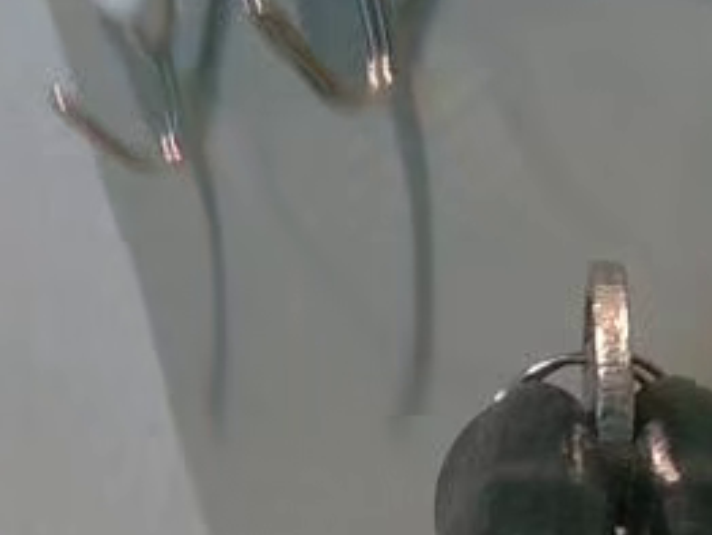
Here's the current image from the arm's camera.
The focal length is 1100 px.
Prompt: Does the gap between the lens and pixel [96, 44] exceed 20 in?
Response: nope

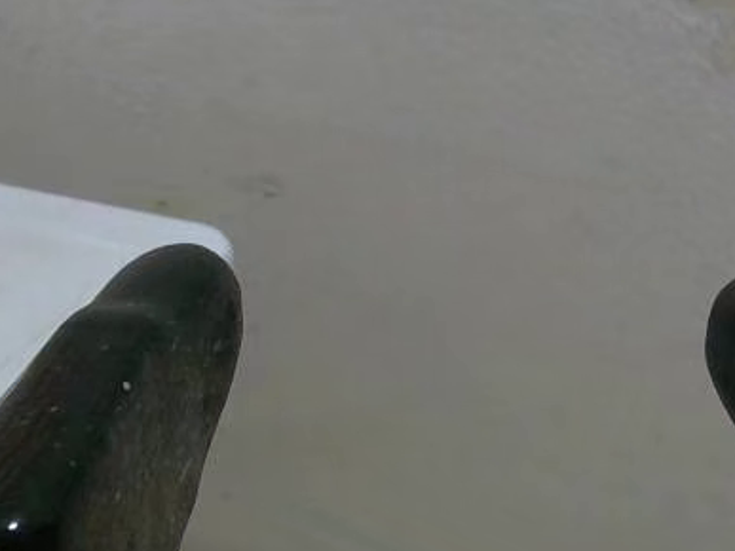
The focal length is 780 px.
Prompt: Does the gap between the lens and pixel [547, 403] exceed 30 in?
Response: nope

